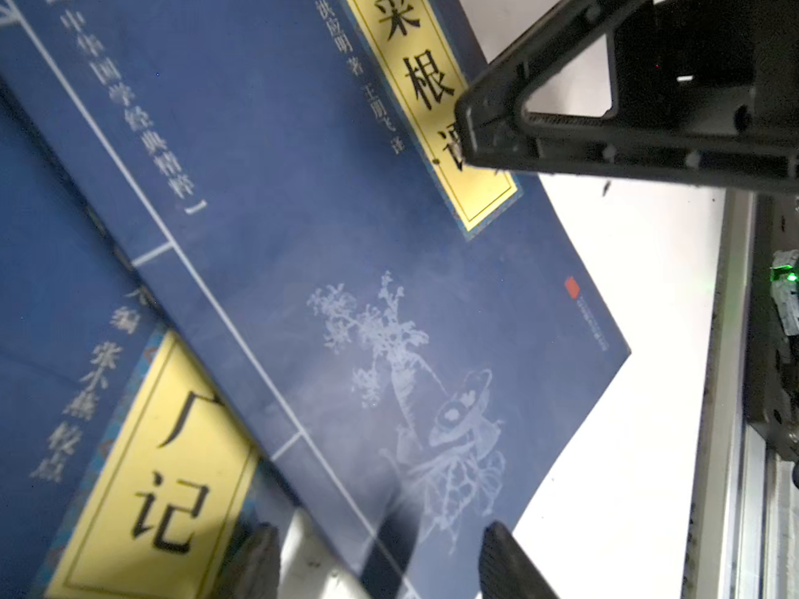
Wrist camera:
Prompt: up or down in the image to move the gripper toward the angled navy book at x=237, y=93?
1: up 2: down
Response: 1

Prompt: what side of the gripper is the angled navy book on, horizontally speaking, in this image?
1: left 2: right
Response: 1

